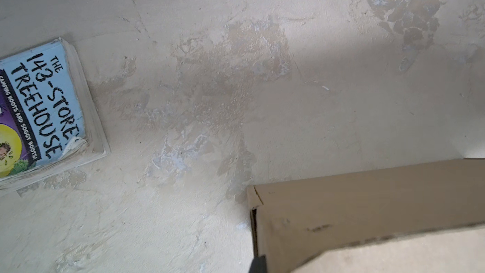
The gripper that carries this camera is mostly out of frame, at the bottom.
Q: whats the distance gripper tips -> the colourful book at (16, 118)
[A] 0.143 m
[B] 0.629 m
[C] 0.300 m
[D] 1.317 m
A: C
